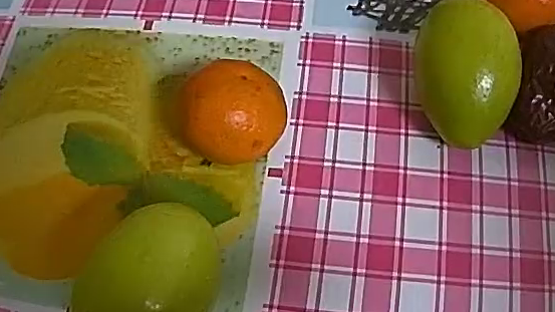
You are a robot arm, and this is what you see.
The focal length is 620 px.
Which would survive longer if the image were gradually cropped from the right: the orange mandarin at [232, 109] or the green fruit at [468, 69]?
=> The orange mandarin.
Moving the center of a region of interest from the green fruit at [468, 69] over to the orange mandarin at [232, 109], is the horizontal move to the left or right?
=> Left.
